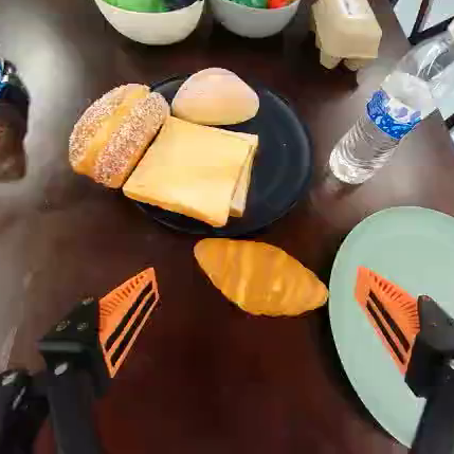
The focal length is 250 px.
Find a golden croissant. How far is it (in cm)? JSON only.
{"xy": [260, 276], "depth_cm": 23.4}
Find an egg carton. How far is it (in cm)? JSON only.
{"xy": [345, 24], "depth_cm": 38.6}
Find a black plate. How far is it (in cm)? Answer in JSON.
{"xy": [278, 189], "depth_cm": 31.8}
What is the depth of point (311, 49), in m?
0.450
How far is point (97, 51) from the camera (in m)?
0.366
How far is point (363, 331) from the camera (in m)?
0.262
